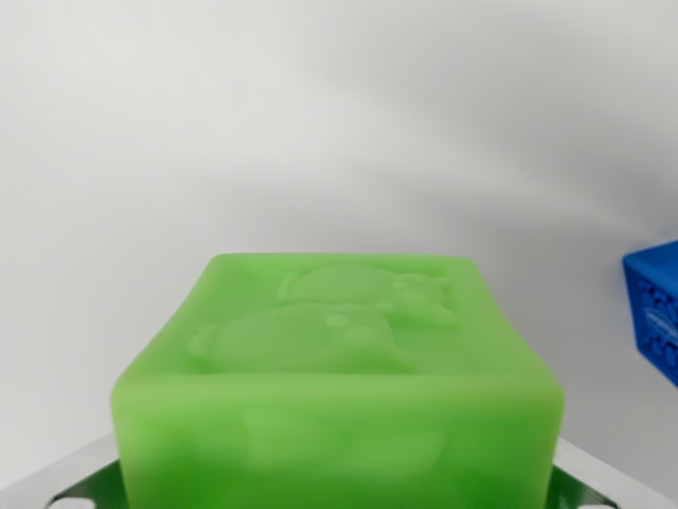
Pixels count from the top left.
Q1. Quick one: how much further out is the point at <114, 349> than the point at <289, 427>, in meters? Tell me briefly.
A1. Looks like 0.198 m.

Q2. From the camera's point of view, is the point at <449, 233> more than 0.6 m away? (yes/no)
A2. No

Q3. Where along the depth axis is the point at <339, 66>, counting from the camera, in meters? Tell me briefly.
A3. Around 0.232 m.

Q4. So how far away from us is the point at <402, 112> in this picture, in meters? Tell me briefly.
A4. 0.237 m from the camera.

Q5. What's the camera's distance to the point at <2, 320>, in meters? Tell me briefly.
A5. Roughly 0.262 m from the viewpoint.

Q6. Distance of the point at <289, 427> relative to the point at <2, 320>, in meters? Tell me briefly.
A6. Best guess: 0.251 m.

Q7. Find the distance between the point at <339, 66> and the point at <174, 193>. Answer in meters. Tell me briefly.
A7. Estimated: 0.094 m.

